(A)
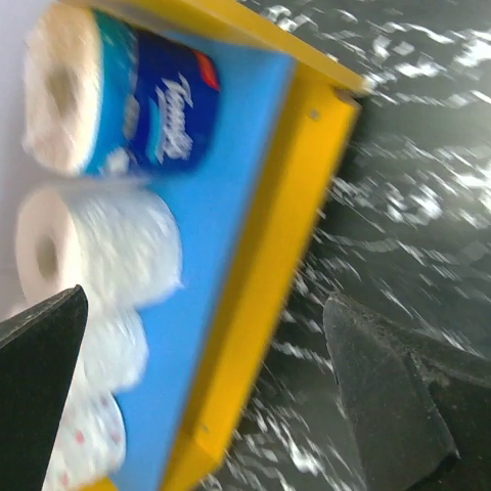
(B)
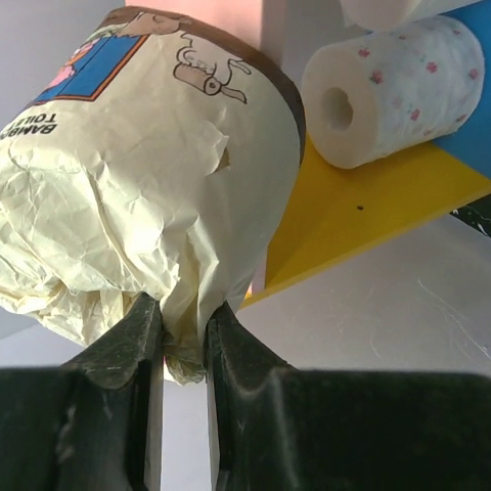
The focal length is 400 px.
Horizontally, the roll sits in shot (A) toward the left.
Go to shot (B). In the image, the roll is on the right.
